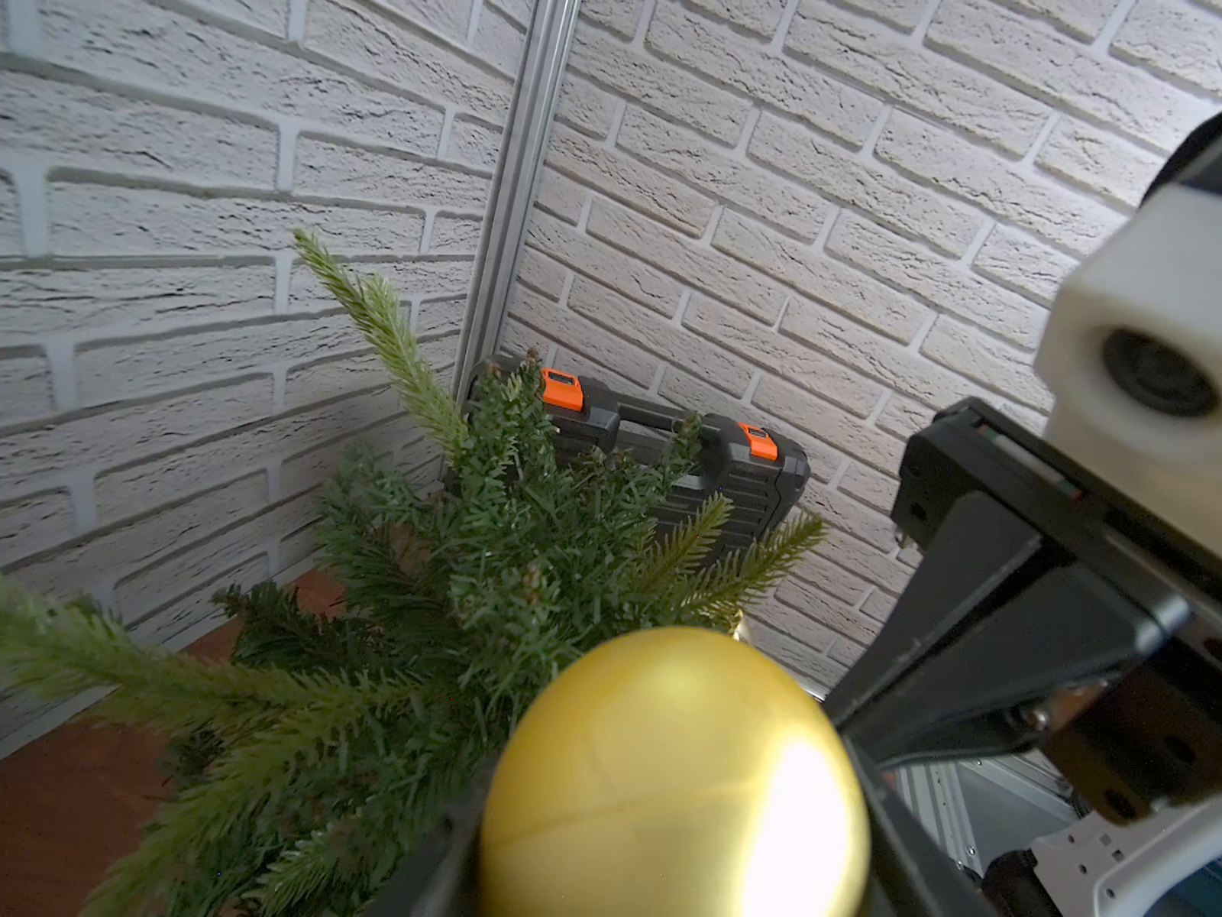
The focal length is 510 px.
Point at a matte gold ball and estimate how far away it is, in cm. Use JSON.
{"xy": [677, 797], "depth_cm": 7.0}
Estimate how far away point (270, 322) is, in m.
0.424
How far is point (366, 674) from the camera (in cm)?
19.0
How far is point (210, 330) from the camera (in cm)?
38.6
